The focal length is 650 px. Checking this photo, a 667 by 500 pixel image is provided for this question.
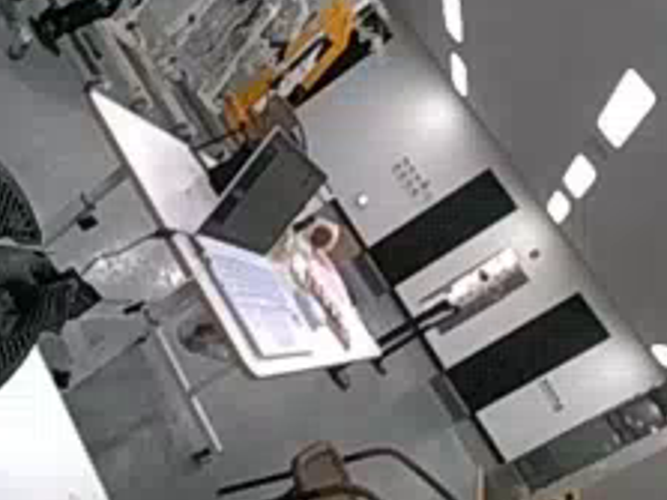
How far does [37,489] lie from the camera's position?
36.8 centimetres

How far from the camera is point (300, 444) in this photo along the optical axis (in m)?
3.200

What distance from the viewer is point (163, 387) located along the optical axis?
2224 millimetres

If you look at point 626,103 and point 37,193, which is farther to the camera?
point 626,103

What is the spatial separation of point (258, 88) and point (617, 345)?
6.367 meters

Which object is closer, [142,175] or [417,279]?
[142,175]

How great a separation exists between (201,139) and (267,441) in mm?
2883

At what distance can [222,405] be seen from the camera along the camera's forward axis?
2.604 m

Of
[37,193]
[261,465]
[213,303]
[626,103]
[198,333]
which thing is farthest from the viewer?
[626,103]

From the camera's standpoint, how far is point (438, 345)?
32.841ft

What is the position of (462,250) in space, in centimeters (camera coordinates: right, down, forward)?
(180.7, 1.0, 970.3)

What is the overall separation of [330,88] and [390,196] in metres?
1.813

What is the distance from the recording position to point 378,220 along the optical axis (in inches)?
383.80

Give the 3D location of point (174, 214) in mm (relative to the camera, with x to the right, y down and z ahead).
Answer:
(-281, -63, 1120)

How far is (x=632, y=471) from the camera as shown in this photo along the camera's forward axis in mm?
7442

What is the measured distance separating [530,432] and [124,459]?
9106 millimetres

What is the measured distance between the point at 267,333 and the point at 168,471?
3.431 ft

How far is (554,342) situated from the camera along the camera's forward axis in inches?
386.95

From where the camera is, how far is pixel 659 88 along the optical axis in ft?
14.781

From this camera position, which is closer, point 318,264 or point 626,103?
point 318,264

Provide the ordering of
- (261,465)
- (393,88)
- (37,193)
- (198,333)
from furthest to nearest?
(393,88) > (261,465) > (37,193) > (198,333)

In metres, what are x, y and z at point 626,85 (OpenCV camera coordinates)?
(2.009, -1.141, 4.845)

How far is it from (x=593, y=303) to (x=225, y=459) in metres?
8.368
